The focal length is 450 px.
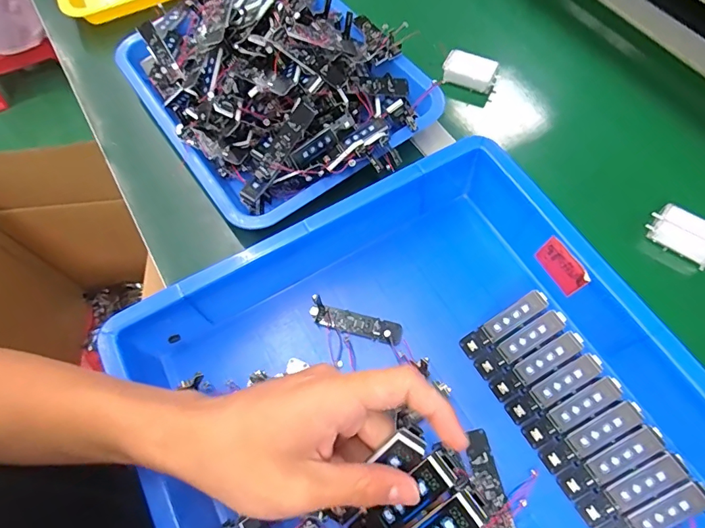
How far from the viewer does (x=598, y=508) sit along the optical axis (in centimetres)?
32.4

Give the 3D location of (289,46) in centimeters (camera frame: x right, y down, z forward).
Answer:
(-5.9, -20.1, 41.3)

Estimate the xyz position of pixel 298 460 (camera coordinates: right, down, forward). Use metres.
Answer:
(-0.025, 0.090, 0.204)

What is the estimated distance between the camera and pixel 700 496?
302mm

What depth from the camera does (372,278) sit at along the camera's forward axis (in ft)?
1.41

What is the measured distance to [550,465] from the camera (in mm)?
342

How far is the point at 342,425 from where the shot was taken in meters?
0.21

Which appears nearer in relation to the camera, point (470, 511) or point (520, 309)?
point (470, 511)

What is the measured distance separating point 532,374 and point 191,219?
0.64m

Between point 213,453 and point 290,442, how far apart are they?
3.9cm

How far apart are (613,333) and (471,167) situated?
197 millimetres

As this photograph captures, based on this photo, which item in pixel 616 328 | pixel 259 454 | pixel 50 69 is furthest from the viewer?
pixel 50 69

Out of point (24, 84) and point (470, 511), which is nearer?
point (470, 511)

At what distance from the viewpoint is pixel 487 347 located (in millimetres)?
376

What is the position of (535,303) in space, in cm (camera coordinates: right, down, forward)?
(15.1, 3.3, 36.8)

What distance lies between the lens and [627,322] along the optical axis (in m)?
0.40

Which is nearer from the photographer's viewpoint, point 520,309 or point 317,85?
point 520,309

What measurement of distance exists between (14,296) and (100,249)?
0.20 meters

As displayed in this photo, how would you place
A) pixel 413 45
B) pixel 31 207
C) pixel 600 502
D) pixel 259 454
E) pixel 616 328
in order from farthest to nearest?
pixel 31 207 > pixel 413 45 > pixel 616 328 > pixel 600 502 > pixel 259 454

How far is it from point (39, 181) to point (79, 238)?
0.19 meters

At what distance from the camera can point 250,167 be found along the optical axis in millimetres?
437

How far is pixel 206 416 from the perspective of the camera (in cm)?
22.6

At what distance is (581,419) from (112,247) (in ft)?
3.29
